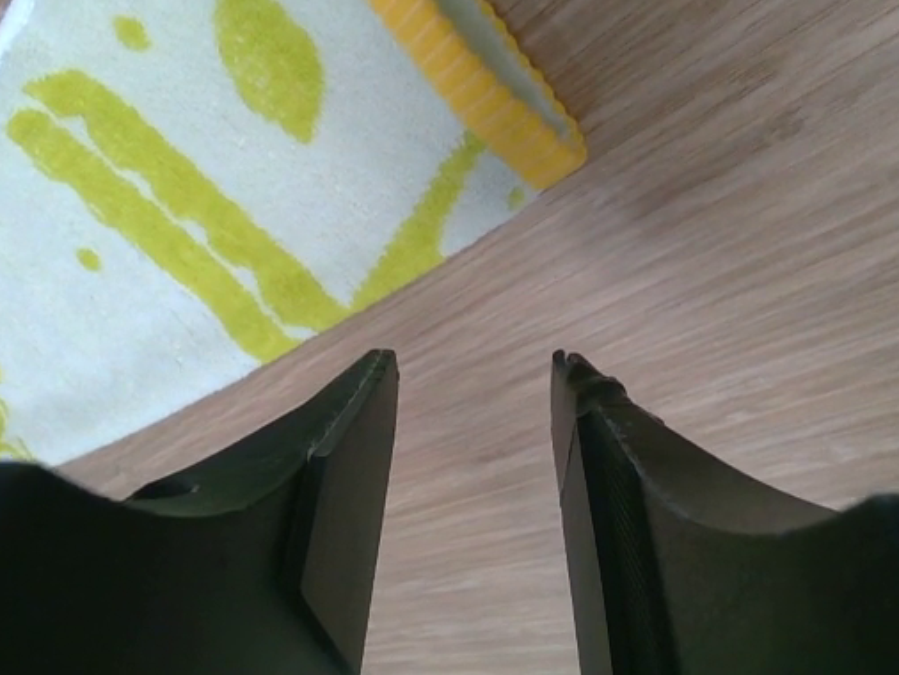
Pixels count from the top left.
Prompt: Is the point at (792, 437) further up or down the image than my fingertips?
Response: The point at (792, 437) is further down in the image.

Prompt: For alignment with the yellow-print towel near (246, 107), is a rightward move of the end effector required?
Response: no

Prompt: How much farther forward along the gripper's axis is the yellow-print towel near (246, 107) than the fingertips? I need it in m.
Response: The yellow-print towel near (246, 107) lies ahead of the gripper tips, along the gripper axis, by 0.069 m.

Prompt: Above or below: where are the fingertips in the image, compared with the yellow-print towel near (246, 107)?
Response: In the image, the fingertips are below the yellow-print towel near (246, 107).

